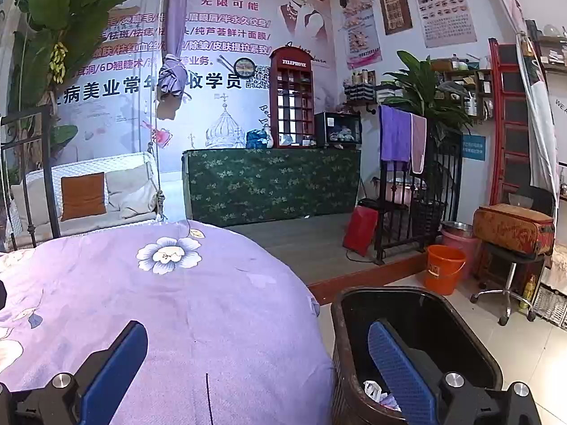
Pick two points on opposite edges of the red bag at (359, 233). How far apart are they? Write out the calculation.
Physical size ≈ 33.3 cm
Edges: (353, 252), (369, 207)
Size in the image = √((369 - 353)² + (252 - 207)²) = 48 px
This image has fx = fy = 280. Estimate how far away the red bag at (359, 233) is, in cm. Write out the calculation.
Depth = focal length · physical size / size in the image = 280 · 33.3 / 48 = 194.2 cm
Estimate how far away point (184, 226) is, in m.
0.654
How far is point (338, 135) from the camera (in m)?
2.901
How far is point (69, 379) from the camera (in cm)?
6.3
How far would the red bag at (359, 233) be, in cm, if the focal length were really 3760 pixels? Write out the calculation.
Depth = focal length · physical size / size in the image = 3760 · 33.3 / 48 = 2608.5 cm
